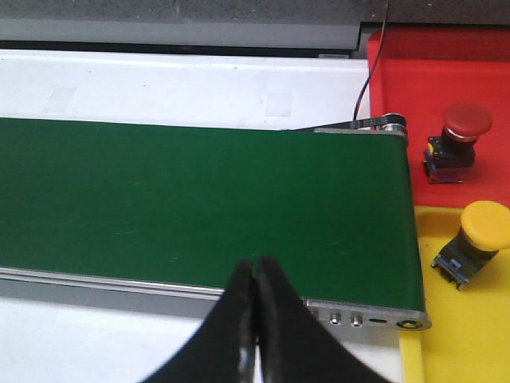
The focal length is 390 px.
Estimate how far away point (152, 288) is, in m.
0.279
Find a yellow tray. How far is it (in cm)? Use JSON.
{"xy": [464, 347], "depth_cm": 29.7}
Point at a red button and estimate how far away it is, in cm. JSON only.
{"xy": [466, 119], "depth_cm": 32.8}
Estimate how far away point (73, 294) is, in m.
0.353
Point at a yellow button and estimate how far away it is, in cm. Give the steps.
Pixel: (484, 219)
Edge pixels: (485, 200), (485, 250)
Size in pixels = 250 - 200 = 50 px
Real size ≈ 3.6 cm
Depth = focal length · real size / size in pixels = 390 · 3.6 / 50 = 28.1 cm
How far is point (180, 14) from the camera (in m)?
0.484
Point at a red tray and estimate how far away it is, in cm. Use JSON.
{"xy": [433, 68], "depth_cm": 47.9}
